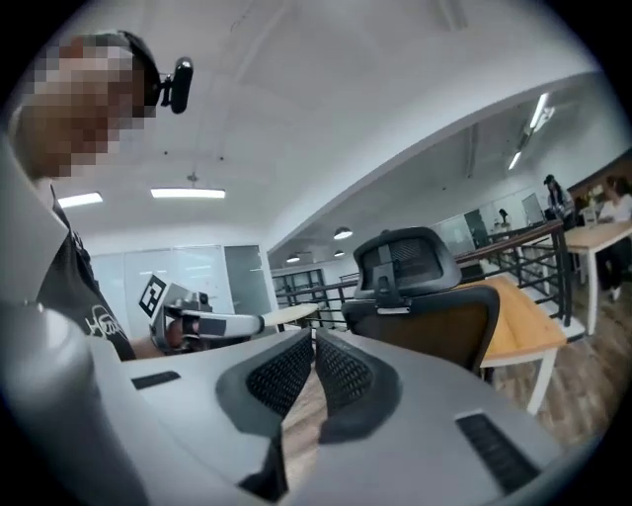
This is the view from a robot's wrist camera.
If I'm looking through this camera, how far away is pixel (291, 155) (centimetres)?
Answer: about 267.9cm
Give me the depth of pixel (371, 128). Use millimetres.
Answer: about 1506mm
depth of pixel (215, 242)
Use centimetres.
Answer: about 318.0cm
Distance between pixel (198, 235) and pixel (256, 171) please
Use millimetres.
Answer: about 1999mm
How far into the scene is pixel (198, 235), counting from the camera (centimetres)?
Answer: about 298.9cm
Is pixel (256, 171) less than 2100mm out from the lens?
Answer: no
